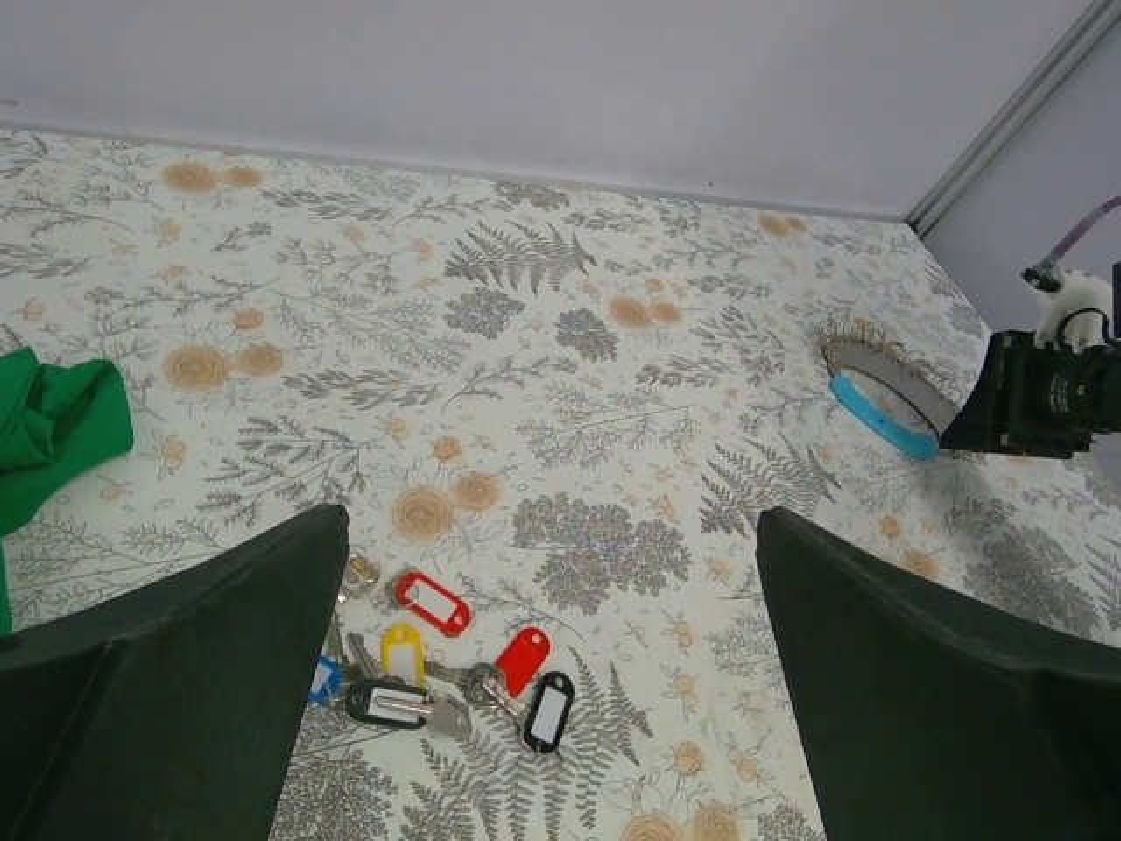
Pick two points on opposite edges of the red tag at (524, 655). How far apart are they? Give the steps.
Actual size ≈ 3.7 cm
Edges: (506, 680), (543, 631)
Size in pixels = √((543 - 506)² + (680 - 631)²) = 61 px
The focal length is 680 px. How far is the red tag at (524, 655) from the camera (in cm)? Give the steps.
Depth = focal length · actual size / size in pixels = 680 · 3.7 / 61 = 41.2 cm
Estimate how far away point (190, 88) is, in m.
0.557
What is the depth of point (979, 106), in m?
0.822
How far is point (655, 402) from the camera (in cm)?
56.8
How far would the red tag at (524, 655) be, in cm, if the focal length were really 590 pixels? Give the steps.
Depth = focal length · actual size / size in pixels = 590 · 3.7 / 61 = 35.8 cm
